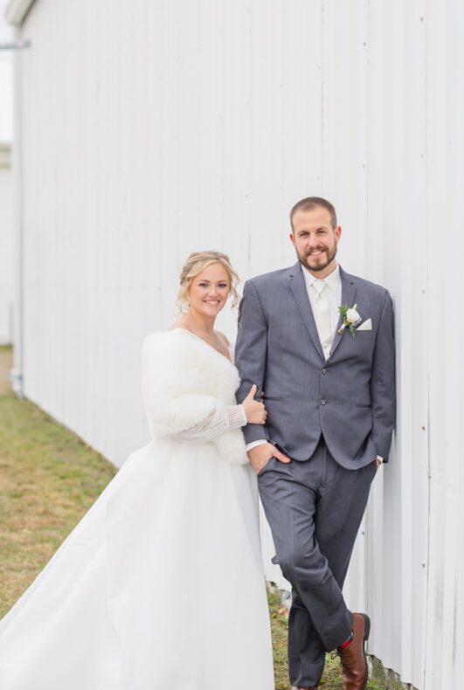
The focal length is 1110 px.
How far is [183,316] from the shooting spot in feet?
15.1

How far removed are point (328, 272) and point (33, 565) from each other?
3582 mm

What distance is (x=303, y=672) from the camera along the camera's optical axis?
451cm

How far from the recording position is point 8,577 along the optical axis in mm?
6791

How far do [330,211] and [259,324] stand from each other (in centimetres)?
53

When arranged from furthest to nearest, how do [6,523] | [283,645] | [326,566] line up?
[6,523], [283,645], [326,566]

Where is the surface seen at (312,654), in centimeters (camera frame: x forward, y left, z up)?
(452, -33, -126)

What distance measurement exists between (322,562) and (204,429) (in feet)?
2.28

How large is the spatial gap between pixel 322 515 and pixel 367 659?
95cm

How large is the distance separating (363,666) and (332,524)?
0.64 m

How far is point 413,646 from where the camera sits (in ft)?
14.6

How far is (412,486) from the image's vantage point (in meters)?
4.47

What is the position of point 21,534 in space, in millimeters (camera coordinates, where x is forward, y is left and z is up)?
(8098, 1531, -1376)

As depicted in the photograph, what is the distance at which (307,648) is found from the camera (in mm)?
4512

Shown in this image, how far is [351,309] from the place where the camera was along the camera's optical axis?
4360 millimetres

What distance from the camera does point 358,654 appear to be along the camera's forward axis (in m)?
4.54

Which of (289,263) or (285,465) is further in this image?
(289,263)

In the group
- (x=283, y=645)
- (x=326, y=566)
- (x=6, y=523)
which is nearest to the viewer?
(x=326, y=566)

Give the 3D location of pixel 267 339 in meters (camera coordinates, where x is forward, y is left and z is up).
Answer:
(4.47, -0.14, 0.02)

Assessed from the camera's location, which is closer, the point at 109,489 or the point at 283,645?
the point at 109,489

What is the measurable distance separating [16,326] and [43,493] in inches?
337

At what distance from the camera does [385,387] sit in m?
4.49
